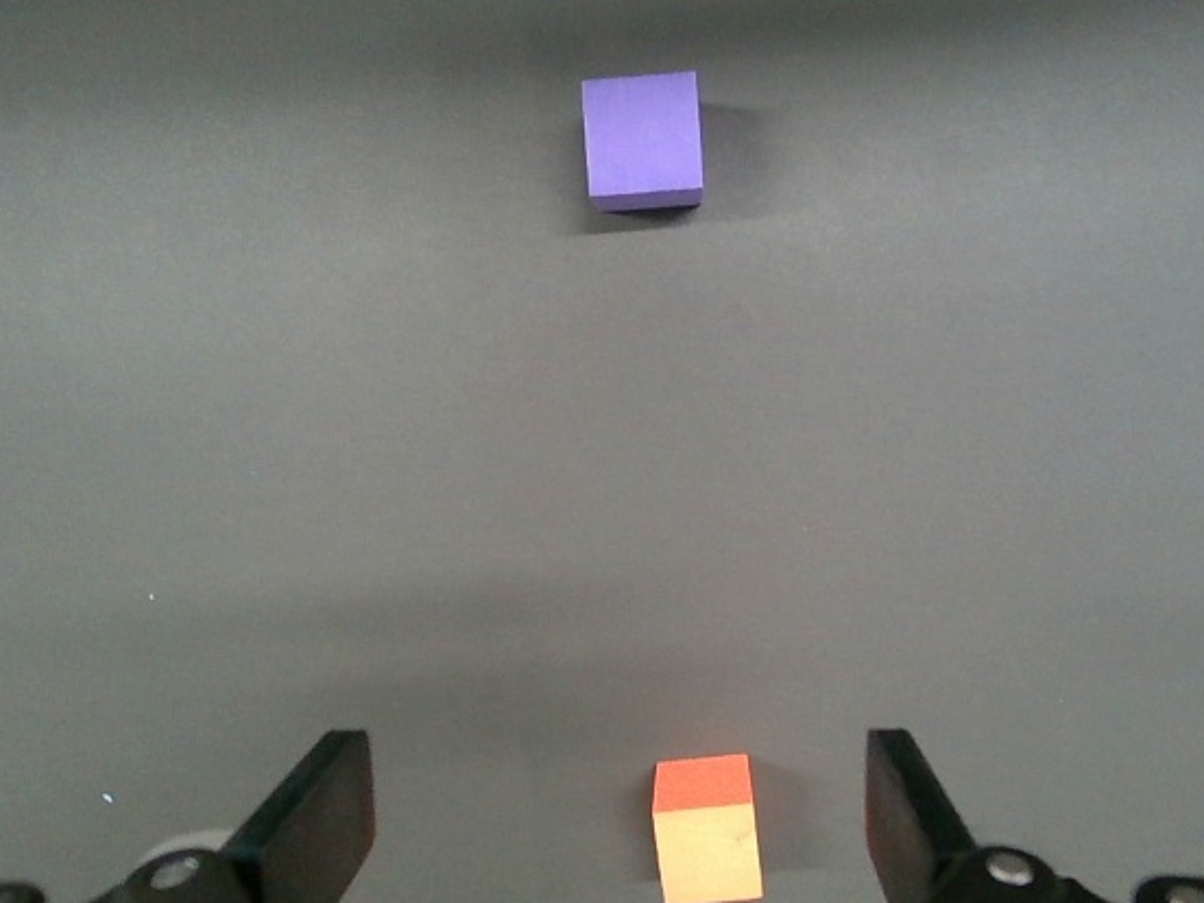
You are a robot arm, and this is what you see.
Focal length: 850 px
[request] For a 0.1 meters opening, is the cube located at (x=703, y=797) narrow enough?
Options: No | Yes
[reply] Yes
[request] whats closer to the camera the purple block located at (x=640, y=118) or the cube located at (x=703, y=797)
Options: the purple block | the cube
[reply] the purple block
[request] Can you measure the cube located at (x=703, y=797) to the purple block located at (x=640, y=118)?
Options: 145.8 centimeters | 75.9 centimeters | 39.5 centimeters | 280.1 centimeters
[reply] 39.5 centimeters
